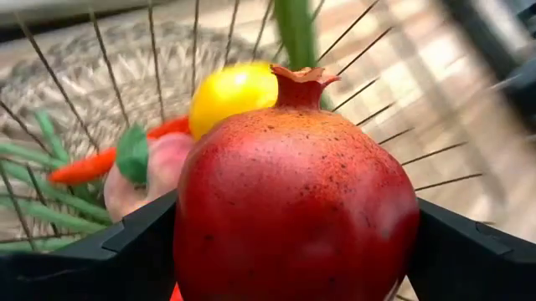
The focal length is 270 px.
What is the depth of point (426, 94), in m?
0.405
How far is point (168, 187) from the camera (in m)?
0.164
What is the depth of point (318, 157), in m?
0.069
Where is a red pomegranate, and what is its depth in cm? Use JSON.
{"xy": [292, 192], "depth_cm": 6.4}
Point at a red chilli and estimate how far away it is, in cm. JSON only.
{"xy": [88, 165], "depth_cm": 19.9}
